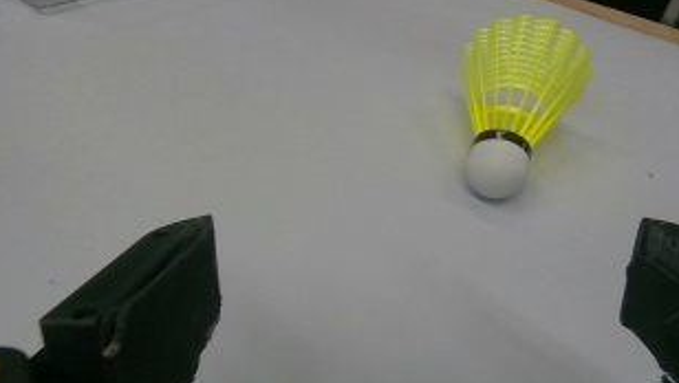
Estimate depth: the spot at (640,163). About 23.9 cm.
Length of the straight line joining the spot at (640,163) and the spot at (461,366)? It comes to 16.1 cm.
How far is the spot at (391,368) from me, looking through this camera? Its depth is about 15.2 cm.
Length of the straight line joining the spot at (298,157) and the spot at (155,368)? ~16.7 cm
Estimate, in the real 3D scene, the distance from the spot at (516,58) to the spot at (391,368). Just about 14.9 cm.
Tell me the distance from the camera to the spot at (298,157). The spot at (298,157) sits about 23.3 cm away.
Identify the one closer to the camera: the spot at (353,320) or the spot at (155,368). The spot at (155,368), by the look of it.
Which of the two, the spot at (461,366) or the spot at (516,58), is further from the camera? I think the spot at (516,58).
